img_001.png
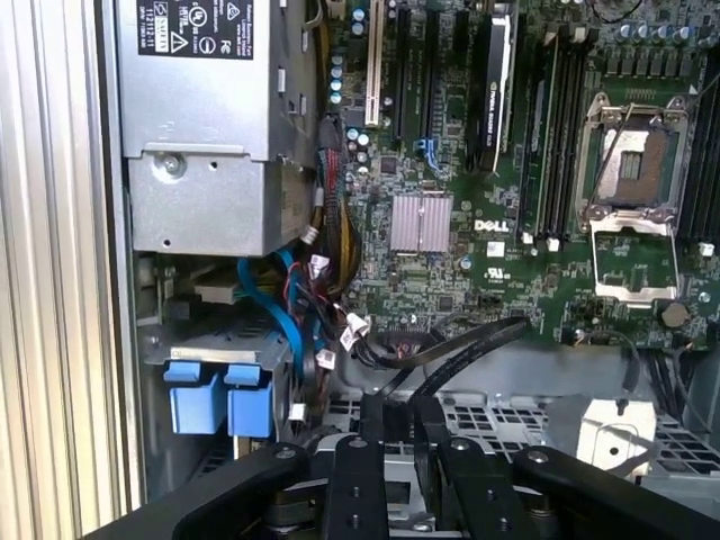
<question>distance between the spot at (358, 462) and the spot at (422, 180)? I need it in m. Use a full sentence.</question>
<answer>Between the spot at (358, 462) and the spot at (422, 180), the distance is 0.266 meters.</answer>
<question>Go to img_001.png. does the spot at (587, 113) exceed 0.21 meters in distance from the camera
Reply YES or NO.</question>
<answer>YES</answer>
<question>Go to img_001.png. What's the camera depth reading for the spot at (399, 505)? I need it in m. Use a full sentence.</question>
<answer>The distance between the lens and the spot at (399, 505) is 0.299 meters.</answer>
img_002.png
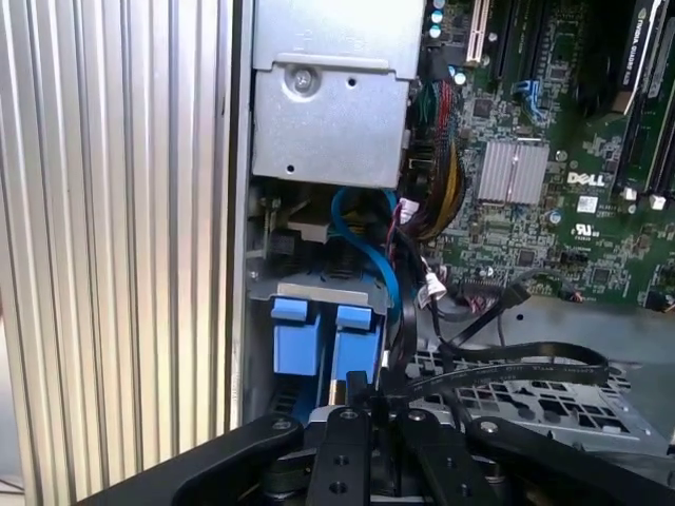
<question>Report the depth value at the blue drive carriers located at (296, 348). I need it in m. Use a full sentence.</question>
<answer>In this image, the depth of the blue drive carriers located at (296, 348) is roughly 0.207 meters.</answer>
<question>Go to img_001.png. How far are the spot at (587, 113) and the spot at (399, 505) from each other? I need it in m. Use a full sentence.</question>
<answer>The distance from the spot at (587, 113) to the spot at (399, 505) is 0.308 meters.</answer>
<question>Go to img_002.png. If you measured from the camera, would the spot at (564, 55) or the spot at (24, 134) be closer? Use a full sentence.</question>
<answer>Measured from the camera, the closer of the spot at (564, 55) and the spot at (24, 134) is the spot at (564, 55).</answer>
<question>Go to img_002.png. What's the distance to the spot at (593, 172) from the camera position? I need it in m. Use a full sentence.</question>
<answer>Looking through the camera, the spot at (593, 172) is about 0.298 meters away.</answer>
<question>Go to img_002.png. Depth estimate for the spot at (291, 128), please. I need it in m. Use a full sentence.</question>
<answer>The distance from the camera to the spot at (291, 128) comes out to 0.172 meters.</answer>
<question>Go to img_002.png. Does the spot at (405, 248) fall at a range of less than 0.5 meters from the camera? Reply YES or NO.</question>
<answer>YES</answer>
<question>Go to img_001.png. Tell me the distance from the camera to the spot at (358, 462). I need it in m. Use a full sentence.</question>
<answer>The camera is separated from the spot at (358, 462) by 0.100 meters.</answer>
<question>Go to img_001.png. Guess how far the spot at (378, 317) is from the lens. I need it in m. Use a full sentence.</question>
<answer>The distance from the camera to the spot at (378, 317) comes out to 0.358 meters.</answer>
